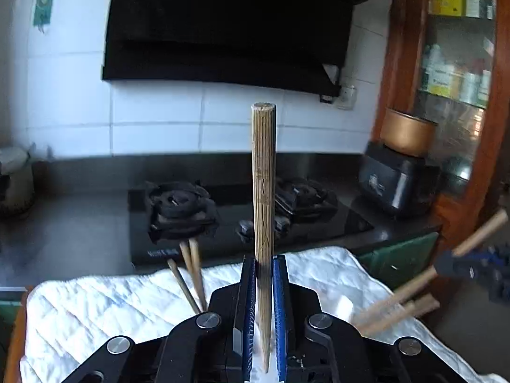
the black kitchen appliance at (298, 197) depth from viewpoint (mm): 955
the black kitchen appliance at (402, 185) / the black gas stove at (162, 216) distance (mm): 801
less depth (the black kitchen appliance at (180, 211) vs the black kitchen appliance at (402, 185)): black kitchen appliance at (180, 211)
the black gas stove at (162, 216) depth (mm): 775
